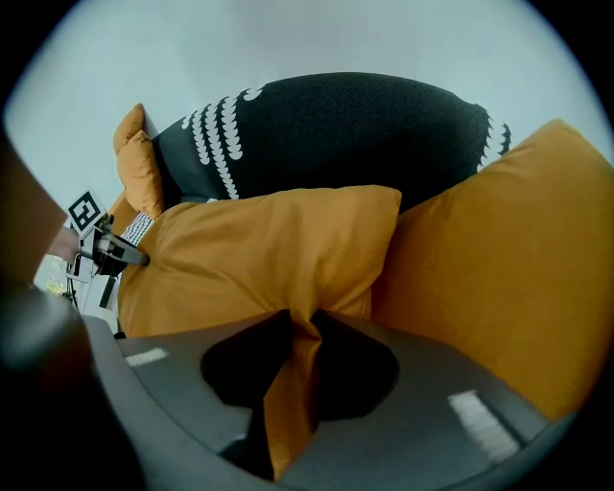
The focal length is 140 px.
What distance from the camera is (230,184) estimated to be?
330 millimetres

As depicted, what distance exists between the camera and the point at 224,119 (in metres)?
0.206

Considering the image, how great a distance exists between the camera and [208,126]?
0.723 feet

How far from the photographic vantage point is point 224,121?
20.9 centimetres

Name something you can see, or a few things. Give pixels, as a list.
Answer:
- backrest (337, 115)
